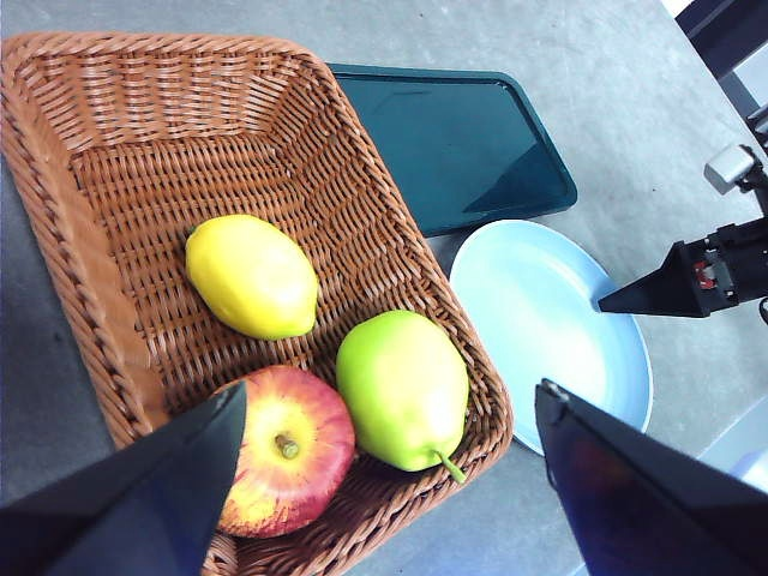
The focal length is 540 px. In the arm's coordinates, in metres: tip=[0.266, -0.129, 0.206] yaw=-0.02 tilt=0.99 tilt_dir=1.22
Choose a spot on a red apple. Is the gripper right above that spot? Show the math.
Red apple: at (289, 445)
Where the gripper would land: (223, 532)
Error right in the picture ≈ 0.009 m
Error up in the picture ≈ 0.027 m
Picture right, in the arm's axes = (cos(yaw), sin(yaw)) = (cos(-0.02), sin(-0.02)) = (1.000, -0.020)
Picture up, in the arm's axes = (-sin(yaw), cos(yaw)) = (0.020, 1.000)
Move = error right · picture right + error up · picture up = 0.009 · (1.000, -0.020) + 0.027 · (0.020, 1.000) = (0.010, 0.027) m
New position = tip + move = (0.266, -0.129) + (0.010, 0.027) = (0.276, -0.102) m
Distance to move = √(0.010² + 0.027²) = 0.029 m
Lined up (within 0.02 m)? 0.029 ≥ 0.02, so no
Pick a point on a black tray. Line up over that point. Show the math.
Black tray: at (456, 144)
Where the gripper would land: (223, 532)
Error right in the picture ≈ 0.151 m
Error up in the picture ≈ 0.328 m
Picture right, in the arm's axes = (cos(yaw), sin(yaw)) = (cos(-0.02), sin(-0.02)) = (1.000, -0.020)
Picture up, in the arm's axes = (-sin(yaw), cos(yaw)) = (0.020, 1.000)
Move = error right · picture right + error up · picture up = 0.151 · (1.000, -0.020) + 0.328 · (0.020, 1.000) = (0.158, 0.325) m
New position = tip + move = (0.266, -0.129) + (0.158, 0.325) = (0.424, 0.196) m
Distance to move = √(0.158² + 0.325²) = 0.361 m
Lined up before the move (within 0.02 m)? 0.361 ≥ 0.02, so no
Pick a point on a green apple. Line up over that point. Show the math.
Green apple: at (402, 384)
Where the gripper would land: (223, 532)
Error right in the picture ≈ 0.059 m
Error up in the picture ≈ 0.059 m
Picture right, in the arm's axes = (cos(yaw), sin(yaw)) = (cos(-0.02), sin(-0.02)) = (1.000, -0.020)
Picture up, in the arm's axes = (-sin(yaw), cos(yaw)) = (0.020, 1.000)
Move = error right · picture right + error up · picture up = 0.059 · (1.000, -0.020) + 0.059 · (0.020, 1.000) = (0.060, 0.058) m
New position = tip + move = (0.266, -0.129) + (0.060, 0.058) = (0.326, -0.071) m
Distance to move = √(0.060² + 0.058²) = 0.083 m
Lined up before the move (within 0.02 m)? 0.083 ≥ 0.02, so no
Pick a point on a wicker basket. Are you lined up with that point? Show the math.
Wicker basket: at (97, 312)
Where the gripper would land: (223, 532)
Error right in the picture ≈ -0.076 m
Error up in the picture ≈ 0.073 m
Picture right, in the arm's axes = (cos(yaw), sin(yaw)) = (cos(-0.02), sin(-0.02)) = (1.000, -0.020)
Picture up, in the arm's axes = (-sin(yaw), cos(yaw)) = (0.020, 1.000)
Move = error right · picture right + error up · picture up = -0.076 · (1.000, -0.020) + 0.073 · (0.020, 1.000) = (-0.075, 0.075) m
New position = tip + move = (0.266, -0.129) + (-0.075, 0.075) = (0.191, -0.054) m
Distance to move = √((-0.075)² + 0.075²) = 0.106 m
Lined up (within 0.02 m)? 0.106 ≥ 0.02, so no
